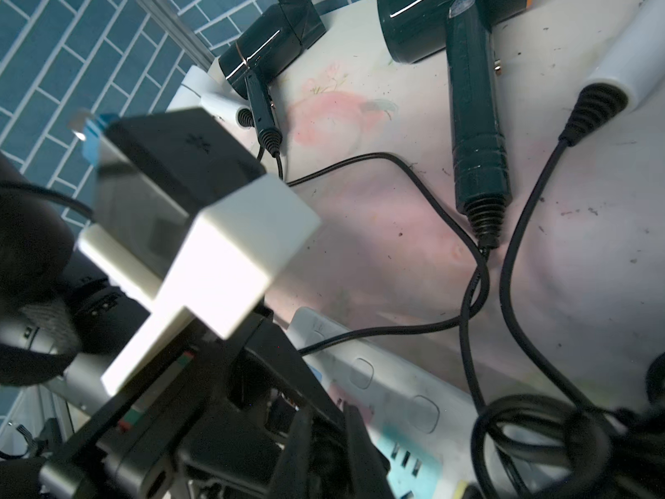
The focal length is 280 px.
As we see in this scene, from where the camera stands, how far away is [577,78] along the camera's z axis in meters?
0.209

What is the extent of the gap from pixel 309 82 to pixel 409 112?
0.186 meters

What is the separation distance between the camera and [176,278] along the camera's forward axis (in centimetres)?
6.6

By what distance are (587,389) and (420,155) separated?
0.613 feet

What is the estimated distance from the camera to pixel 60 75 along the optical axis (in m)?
0.516

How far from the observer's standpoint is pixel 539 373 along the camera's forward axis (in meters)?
0.159

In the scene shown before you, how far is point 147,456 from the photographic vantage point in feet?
0.266

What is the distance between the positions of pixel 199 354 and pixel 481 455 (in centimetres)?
12.0

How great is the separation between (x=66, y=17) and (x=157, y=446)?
2.508ft

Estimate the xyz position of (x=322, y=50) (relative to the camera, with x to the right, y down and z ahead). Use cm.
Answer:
(-1.6, -26.5, 41.0)

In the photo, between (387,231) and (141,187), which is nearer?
(141,187)

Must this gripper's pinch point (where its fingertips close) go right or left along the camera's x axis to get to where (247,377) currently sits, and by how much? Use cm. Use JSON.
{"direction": "left", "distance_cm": 3.6}

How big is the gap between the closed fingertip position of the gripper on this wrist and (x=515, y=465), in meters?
0.098

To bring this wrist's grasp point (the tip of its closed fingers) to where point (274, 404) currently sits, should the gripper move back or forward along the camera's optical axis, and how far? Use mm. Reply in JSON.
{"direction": "forward", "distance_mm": 37}

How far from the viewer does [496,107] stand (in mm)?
202

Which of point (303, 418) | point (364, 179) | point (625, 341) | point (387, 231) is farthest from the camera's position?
point (364, 179)

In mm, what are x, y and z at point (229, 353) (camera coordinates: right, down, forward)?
(-44, 41, 115)

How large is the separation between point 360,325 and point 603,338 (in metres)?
0.140

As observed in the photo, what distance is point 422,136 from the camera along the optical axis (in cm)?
26.1

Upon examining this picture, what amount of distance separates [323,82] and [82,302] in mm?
355

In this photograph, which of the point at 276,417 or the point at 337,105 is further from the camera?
the point at 337,105

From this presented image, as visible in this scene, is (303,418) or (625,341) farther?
(625,341)

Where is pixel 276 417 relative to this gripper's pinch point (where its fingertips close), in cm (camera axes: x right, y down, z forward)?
(-2.4, 2.3, 3.9)

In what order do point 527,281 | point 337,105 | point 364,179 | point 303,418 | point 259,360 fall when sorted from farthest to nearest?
1. point 337,105
2. point 364,179
3. point 527,281
4. point 259,360
5. point 303,418

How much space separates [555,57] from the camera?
225 millimetres

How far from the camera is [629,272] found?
15.6 cm

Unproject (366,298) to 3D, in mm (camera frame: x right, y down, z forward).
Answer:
(27, 38, 229)
